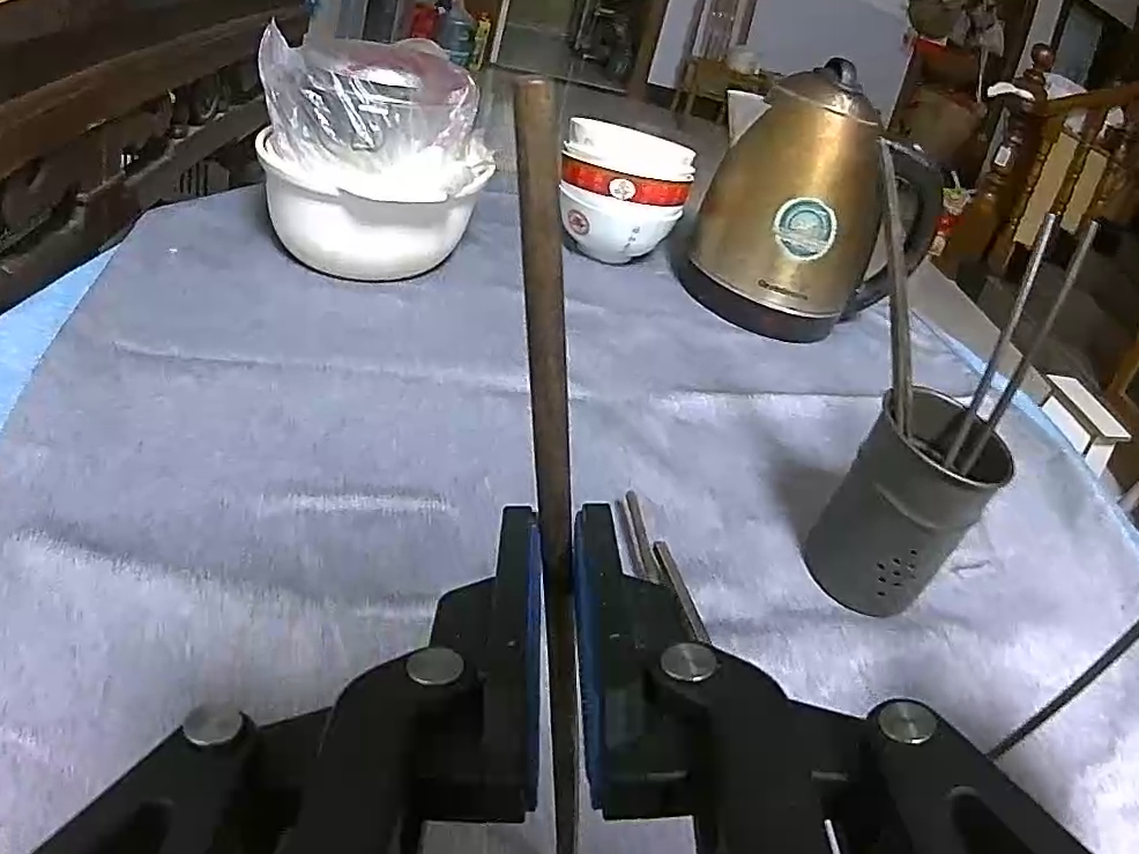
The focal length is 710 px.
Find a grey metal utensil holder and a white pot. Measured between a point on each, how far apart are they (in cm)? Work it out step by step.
Grey metal utensil holder: pixel (901, 512), depth: about 30.0 cm
White pot: pixel (343, 236), depth: about 47.5 cm
Gap across the image: about 34.5 cm
Depth gap = 47.5 - 30.0 = 17.5 cm
Total distance = sqrt(gap across the image^2 + depth gap^2) = sqrt(34.5^2 + 17.5^2) = 38.7 cm
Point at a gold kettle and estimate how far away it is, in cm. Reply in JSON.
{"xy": [786, 231], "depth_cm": 54.0}
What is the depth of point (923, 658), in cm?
30.6
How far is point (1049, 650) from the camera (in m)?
0.319
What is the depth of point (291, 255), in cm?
51.6
